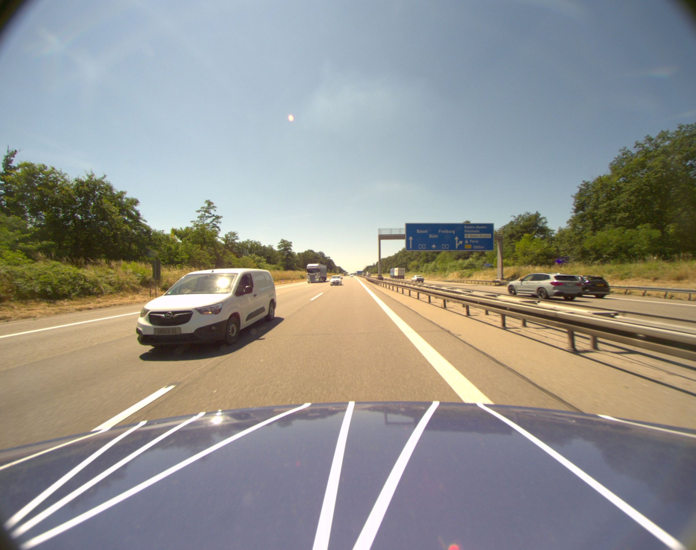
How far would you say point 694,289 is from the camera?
17358mm

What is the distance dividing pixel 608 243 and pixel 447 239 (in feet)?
60.0

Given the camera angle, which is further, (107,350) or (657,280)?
(657,280)

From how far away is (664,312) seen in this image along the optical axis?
36.4ft

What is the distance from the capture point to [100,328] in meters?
8.92

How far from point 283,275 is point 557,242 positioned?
2441 inches

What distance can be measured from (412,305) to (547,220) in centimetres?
7291

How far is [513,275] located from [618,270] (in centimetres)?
1552

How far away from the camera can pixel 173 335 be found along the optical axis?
505cm

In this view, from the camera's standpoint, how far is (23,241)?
20277 mm

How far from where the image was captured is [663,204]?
24792 mm

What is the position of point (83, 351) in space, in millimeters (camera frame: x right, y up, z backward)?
(-6324, -1843, -6059)

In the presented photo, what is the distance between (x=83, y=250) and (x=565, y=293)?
129ft

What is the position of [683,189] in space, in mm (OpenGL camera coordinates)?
(38515, 9724, -27975)

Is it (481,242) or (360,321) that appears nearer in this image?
(360,321)

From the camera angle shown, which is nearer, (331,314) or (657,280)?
(331,314)

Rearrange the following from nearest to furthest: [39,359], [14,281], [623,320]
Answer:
[39,359] < [623,320] < [14,281]

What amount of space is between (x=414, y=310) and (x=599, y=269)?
28.8 meters

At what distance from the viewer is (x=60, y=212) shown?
72.0 feet

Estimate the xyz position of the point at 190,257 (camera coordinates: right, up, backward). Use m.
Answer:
(-23.42, 2.62, -37.54)

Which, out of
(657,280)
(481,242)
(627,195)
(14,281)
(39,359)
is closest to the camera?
(39,359)

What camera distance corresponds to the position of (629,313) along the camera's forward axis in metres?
10.3

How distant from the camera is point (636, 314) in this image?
10232 millimetres
